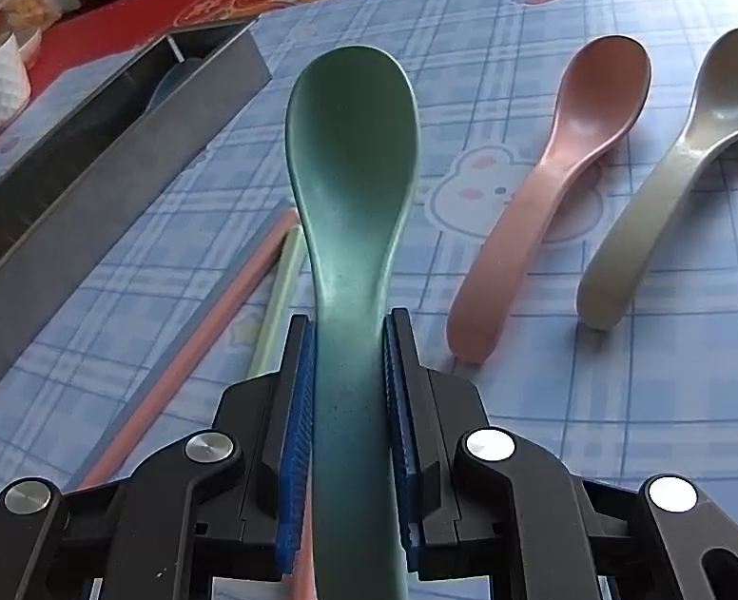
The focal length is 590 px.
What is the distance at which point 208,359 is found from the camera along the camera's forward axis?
20.5cm

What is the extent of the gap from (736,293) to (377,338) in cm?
11.1

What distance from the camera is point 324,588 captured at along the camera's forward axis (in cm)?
10.1

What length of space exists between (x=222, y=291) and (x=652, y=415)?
0.16 meters

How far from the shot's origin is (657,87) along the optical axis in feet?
0.71

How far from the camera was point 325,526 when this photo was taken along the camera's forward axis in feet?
0.34

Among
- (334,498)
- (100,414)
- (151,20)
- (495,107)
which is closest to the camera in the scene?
(334,498)

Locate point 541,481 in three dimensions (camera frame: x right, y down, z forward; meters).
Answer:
(0.024, 0.026, 0.076)

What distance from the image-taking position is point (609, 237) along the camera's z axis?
6.30 inches

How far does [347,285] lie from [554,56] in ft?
0.63

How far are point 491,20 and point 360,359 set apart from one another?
0.25 meters

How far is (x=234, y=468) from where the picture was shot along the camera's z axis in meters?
0.08

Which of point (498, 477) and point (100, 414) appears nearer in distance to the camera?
point (498, 477)

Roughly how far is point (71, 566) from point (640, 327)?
5.88 inches

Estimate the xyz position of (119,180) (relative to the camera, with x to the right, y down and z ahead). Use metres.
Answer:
(-0.122, -0.055, 0.265)

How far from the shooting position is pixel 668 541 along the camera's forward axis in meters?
0.06

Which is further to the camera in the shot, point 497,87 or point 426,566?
point 497,87

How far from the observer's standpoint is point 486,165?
222 millimetres

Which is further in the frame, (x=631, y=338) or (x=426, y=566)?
(x=631, y=338)

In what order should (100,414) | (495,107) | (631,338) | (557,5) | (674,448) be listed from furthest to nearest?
(557,5), (495,107), (100,414), (631,338), (674,448)

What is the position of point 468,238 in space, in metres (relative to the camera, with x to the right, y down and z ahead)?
(0.035, -0.021, 0.202)

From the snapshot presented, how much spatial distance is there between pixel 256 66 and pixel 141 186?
4.14 inches

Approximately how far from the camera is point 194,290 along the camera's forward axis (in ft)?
0.76
